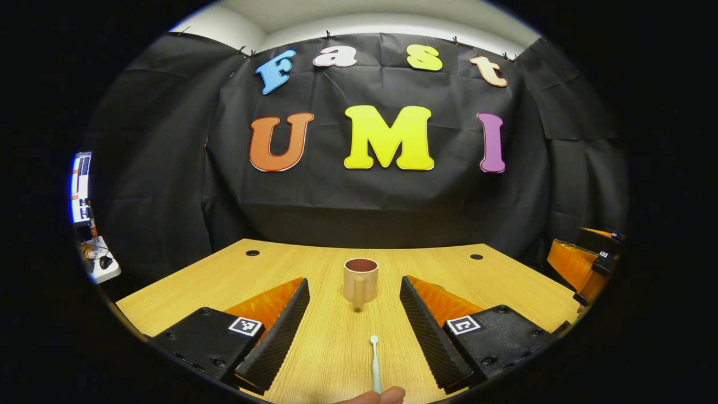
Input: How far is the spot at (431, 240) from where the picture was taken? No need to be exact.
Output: The distance between the lens and the spot at (431, 240) is 676 mm.
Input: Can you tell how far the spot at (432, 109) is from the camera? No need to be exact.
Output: The image puts the spot at (432, 109) at a depth of 618 mm.
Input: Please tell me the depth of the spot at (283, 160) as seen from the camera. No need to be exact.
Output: The spot at (283, 160) has a depth from the camera of 658 mm.
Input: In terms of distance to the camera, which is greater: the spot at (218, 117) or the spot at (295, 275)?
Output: Of the spot at (218, 117) and the spot at (295, 275), the more remote from the camera is the spot at (218, 117).
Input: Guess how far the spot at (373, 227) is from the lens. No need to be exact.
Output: The camera depth at the spot at (373, 227) is 671 mm.
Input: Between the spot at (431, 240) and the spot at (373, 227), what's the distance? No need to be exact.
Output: The segment joining the spot at (431, 240) and the spot at (373, 227) has a length of 239 mm.
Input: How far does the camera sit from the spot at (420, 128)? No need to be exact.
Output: The distance between the lens and the spot at (420, 128) is 628 mm.
